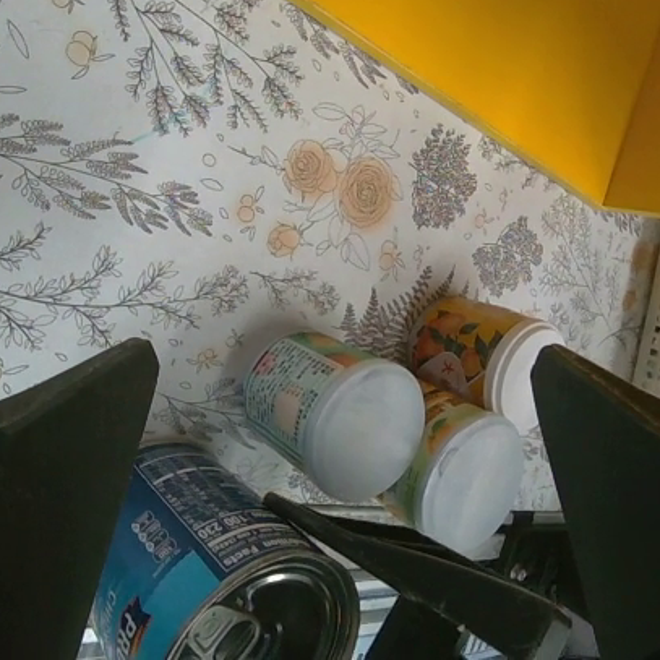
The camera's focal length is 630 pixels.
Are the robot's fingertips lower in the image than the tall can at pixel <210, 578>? no
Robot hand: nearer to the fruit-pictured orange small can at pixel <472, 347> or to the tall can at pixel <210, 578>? tall can
